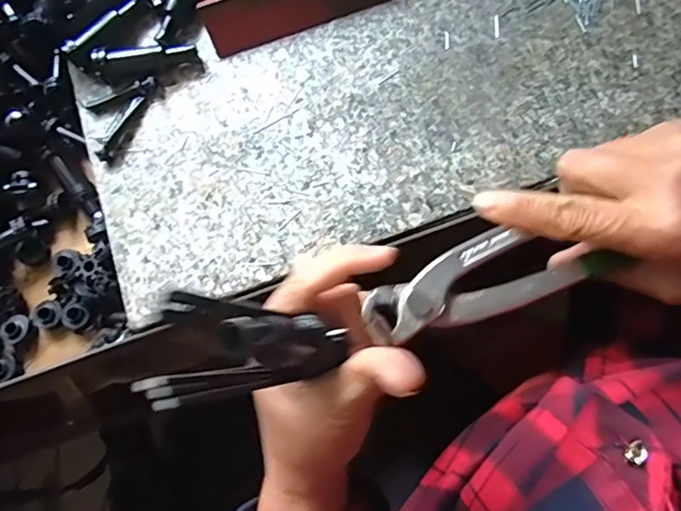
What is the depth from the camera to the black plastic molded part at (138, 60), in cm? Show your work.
Opposite edges: (90, 66), (200, 58)
Actual span across the line of sight ~ 7.5 cm
Span in the image = sqrt((200 - 90)**2 + (66 - 58)**2) = 110 px
Focal length ~ 530 px
Distance from the camera = focal length * actual span / span in the image = 530 * 7.5 / 110 = 36.1 cm
